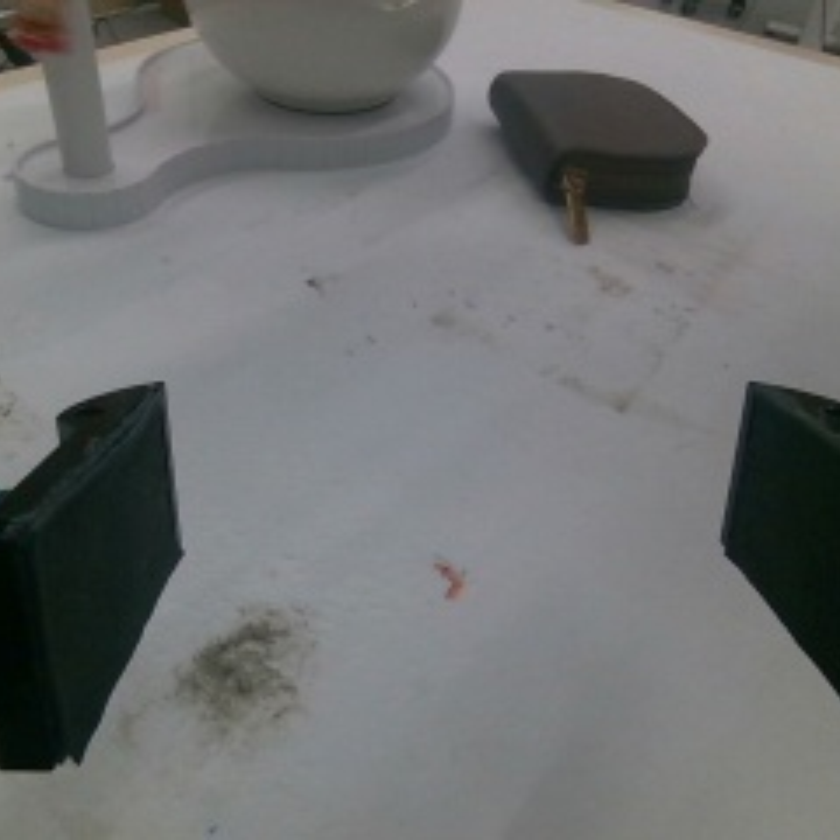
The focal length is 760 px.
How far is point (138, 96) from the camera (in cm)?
37.7
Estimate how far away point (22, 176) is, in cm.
30.6
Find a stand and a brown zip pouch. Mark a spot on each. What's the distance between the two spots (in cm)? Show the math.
Stand: pixel (166, 155), depth ≈ 32.8 cm
Brown zip pouch: pixel (603, 131), depth ≈ 34.9 cm
Gap across the image ≈ 19.6 cm
Depth gap = 34.9 - 32.8 = 2.1 cm
Total distance = √(gap across the image² + depth gap²) = √(19.6² + 2.1²) = 19.7 cm
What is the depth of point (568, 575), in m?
0.195
